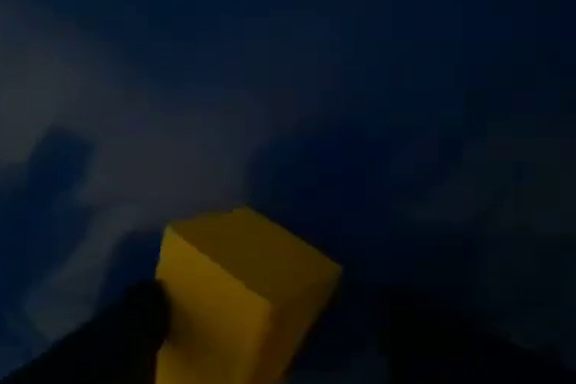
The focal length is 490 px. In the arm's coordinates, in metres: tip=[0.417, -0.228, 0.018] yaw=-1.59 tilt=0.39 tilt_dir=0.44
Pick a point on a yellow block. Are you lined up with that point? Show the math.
Yellow block: at (236, 337)
Going straight down, the gripper lands at: (274, 300)
Offset right in the picture ≈ -0.005 m
Offset up in the picture ≈ -0.003 m
Picture right, in the arm's axes = (cos(yaw), sin(yaw)) = (cos(-1.59), sin(-1.59)) = (-0.019, -1.000)
Picture up, in the arm's axes = (-sin(yaw), cos(yaw)) = (1.000, -0.019)
Move = offset right × picture right + offset up × picture up = -0.005 × (-0.019, -1.000) + (-0.003) × (1.000, -0.019) = (-0.003, 0.005) m
Target = tip + move = (0.417, -0.228) + (-0.003, 0.005) = (0.414, -0.223) m
Distance to move = √((-0.003)² + 0.005²) = 0.006 m
Lined up (within 0.02 m)? 0.006 < 0.02, so yes
